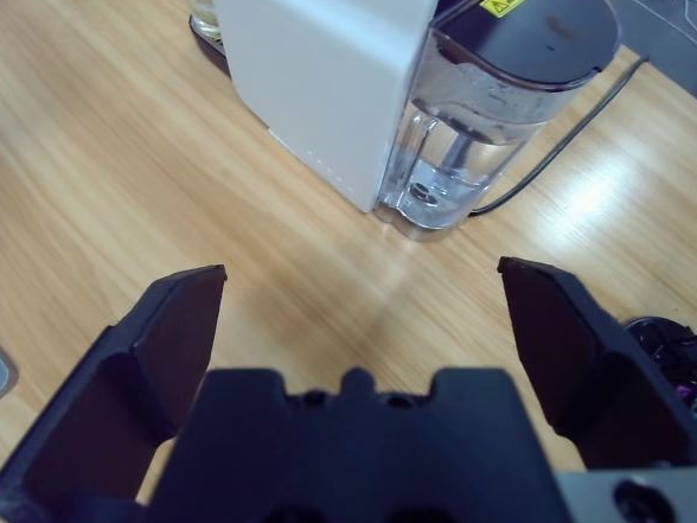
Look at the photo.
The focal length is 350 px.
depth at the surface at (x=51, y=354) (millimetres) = 247
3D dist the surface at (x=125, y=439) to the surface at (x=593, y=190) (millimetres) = 420
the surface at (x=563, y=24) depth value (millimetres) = 174
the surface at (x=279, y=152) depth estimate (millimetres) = 334
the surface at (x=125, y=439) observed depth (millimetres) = 75
